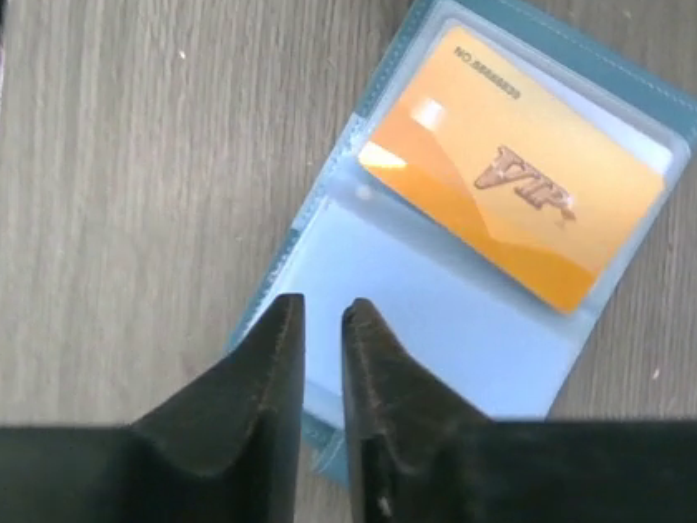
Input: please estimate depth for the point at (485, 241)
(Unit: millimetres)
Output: 227
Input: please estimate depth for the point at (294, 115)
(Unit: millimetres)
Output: 232
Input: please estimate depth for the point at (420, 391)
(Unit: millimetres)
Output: 94
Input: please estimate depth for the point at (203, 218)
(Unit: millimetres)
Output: 232
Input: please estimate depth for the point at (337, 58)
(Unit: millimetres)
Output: 232
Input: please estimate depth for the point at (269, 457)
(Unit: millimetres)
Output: 88
